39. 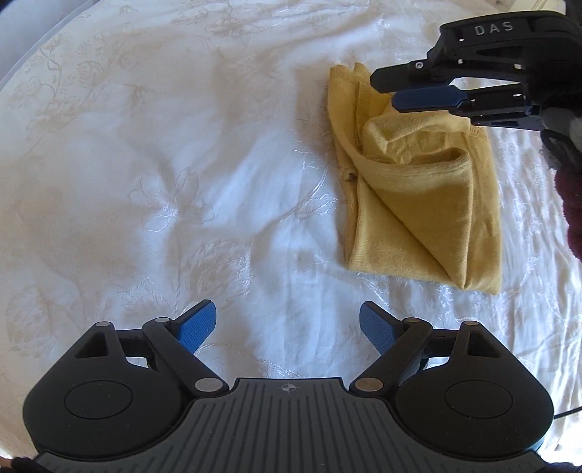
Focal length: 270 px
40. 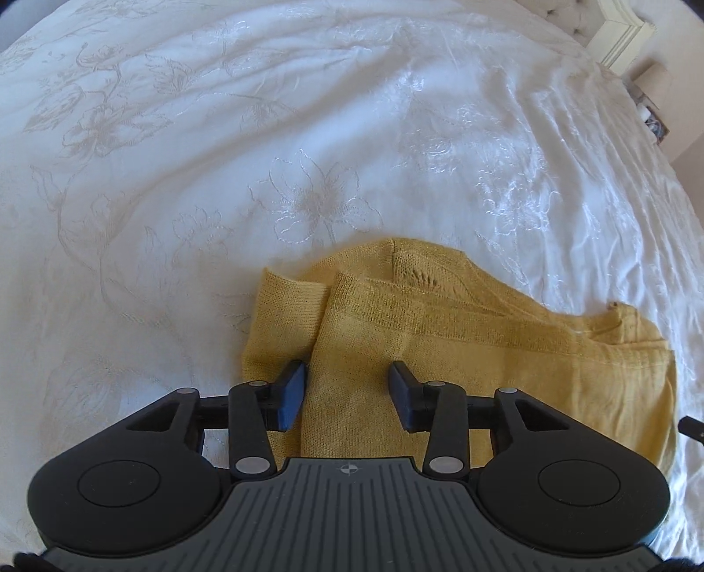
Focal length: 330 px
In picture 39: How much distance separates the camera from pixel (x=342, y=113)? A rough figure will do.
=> The z-distance from the camera to pixel (x=342, y=113) is 25 cm.
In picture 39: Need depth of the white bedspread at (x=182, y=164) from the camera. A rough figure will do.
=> The range from the camera to the white bedspread at (x=182, y=164) is 21 cm.
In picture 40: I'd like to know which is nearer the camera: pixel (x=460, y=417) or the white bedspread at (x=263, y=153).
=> Comparing pixel (x=460, y=417) and the white bedspread at (x=263, y=153), the smaller distance from the camera belongs to pixel (x=460, y=417).
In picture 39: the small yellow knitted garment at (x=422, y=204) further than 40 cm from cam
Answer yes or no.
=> no
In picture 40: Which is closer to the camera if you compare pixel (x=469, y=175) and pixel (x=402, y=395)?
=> Of pixel (x=469, y=175) and pixel (x=402, y=395), the shallower in depth is pixel (x=402, y=395).
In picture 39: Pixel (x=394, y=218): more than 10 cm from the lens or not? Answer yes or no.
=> yes
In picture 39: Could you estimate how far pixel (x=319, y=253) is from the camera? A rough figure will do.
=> The depth of pixel (x=319, y=253) is 22 cm.
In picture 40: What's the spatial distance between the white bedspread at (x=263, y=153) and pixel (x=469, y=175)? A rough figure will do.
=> The white bedspread at (x=263, y=153) and pixel (x=469, y=175) sit about 15 cm from each other.
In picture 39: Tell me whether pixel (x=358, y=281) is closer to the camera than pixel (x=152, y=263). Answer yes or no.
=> no
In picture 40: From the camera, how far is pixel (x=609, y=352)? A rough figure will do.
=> Looking through the camera, pixel (x=609, y=352) is about 18 cm away.
